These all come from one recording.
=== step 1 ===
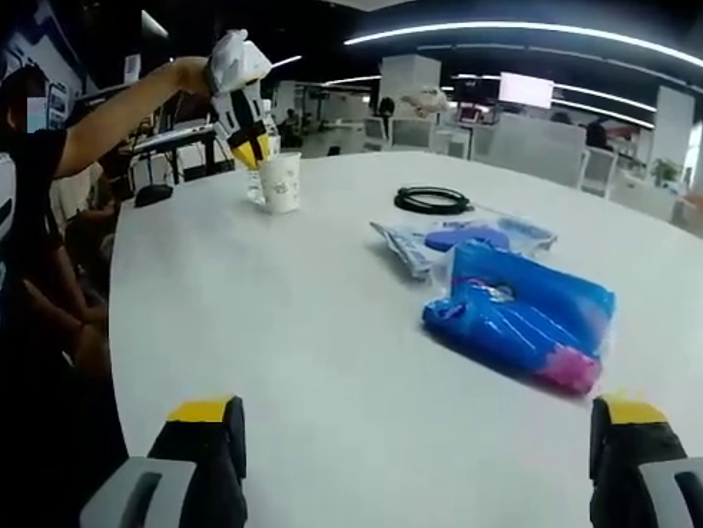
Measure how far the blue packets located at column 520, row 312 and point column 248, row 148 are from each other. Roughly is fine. 41 cm
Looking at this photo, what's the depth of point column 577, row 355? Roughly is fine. 14 cm
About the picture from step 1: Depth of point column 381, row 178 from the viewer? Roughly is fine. 69 cm
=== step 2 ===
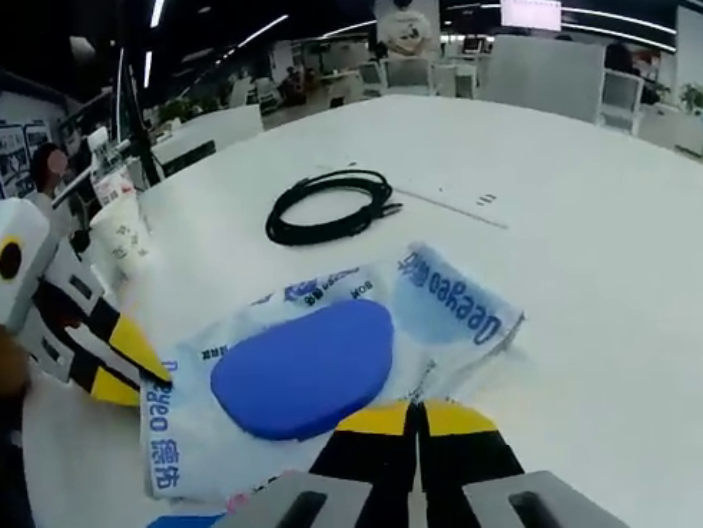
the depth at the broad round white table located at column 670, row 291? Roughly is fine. 13 cm
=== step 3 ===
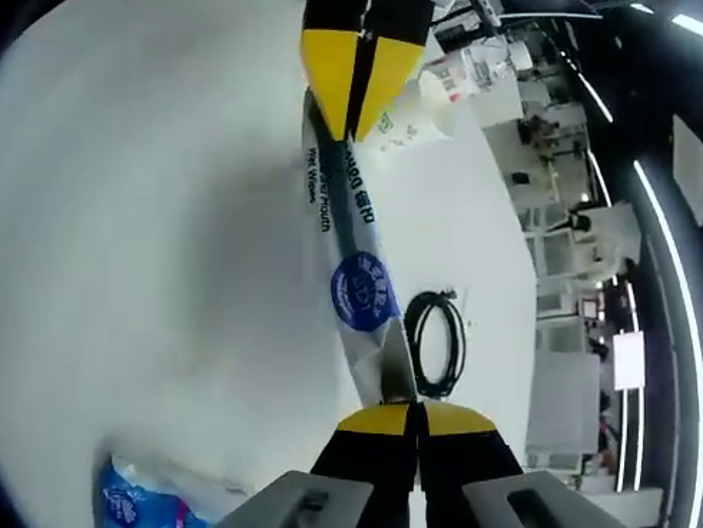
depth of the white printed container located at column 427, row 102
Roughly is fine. 23 cm
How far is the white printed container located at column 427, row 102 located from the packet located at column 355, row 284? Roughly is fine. 20 cm
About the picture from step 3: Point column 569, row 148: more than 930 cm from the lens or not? Nope
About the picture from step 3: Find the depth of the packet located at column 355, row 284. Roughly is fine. 11 cm
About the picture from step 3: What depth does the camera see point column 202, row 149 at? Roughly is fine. 17 cm
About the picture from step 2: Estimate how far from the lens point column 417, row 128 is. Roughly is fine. 53 cm
